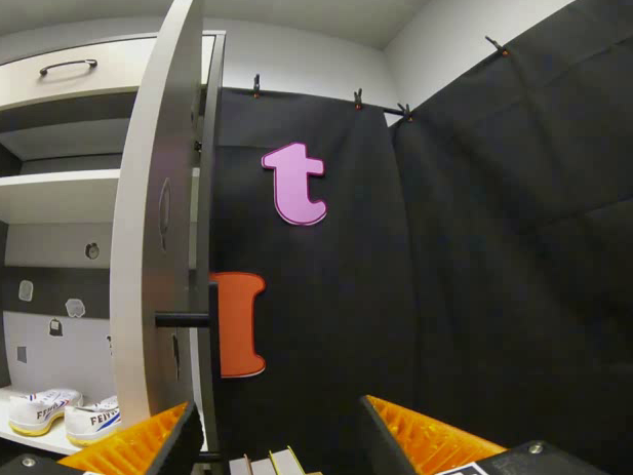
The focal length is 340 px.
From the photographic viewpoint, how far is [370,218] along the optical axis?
98.3 centimetres

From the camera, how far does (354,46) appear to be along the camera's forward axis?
2127 mm

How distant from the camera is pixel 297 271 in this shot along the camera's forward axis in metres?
0.869

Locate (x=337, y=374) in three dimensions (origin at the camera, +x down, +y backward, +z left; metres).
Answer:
(0.417, -0.812, -0.064)

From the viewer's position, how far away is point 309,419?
75.4cm

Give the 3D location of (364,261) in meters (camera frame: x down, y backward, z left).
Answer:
(0.076, -0.934, -0.140)

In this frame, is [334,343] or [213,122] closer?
[213,122]

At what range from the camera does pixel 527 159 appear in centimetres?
68.5

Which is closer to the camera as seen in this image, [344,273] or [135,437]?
[135,437]

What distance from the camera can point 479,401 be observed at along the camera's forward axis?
671 millimetres

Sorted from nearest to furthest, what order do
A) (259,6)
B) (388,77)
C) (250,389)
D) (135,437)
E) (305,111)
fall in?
1. (135,437)
2. (250,389)
3. (305,111)
4. (259,6)
5. (388,77)

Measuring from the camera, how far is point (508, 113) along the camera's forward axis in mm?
736

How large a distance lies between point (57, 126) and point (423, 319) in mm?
1069

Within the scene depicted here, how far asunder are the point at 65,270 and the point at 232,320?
0.433 meters

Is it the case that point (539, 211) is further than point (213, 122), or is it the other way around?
point (539, 211)

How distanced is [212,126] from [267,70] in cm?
169.9

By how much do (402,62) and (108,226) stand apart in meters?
2.276

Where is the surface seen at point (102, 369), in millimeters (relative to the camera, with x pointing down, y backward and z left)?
(338, -563, 473)

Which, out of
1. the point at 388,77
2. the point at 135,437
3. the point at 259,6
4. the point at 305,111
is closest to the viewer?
the point at 135,437

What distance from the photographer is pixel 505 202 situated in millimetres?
747

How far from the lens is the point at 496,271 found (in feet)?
2.439

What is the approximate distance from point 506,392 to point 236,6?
8.569ft

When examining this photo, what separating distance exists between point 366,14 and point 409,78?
63.9 centimetres
